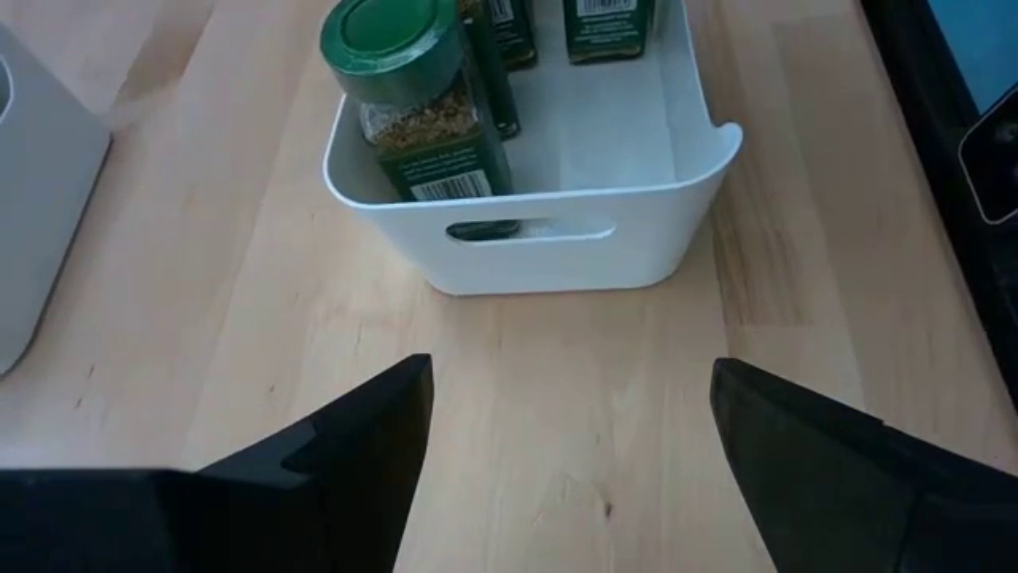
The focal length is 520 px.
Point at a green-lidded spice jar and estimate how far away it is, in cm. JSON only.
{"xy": [393, 40], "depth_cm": 15.2}
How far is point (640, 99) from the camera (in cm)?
27.3
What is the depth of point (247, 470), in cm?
6.0
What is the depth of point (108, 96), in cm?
35.5
